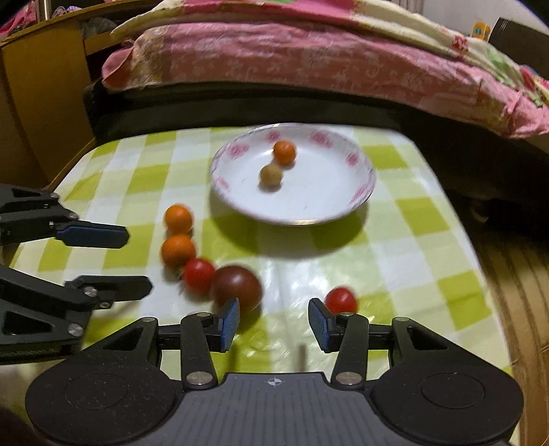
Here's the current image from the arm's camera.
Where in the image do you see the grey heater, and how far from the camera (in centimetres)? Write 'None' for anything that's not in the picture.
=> None
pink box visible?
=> Nope
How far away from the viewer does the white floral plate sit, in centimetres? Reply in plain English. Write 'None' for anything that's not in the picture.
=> Roughly 27.4 cm.
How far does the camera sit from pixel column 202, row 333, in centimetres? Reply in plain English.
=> I'd say 8.4 cm.
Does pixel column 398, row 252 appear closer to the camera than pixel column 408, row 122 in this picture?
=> Yep
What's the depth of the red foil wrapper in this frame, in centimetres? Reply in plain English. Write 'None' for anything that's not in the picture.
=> None
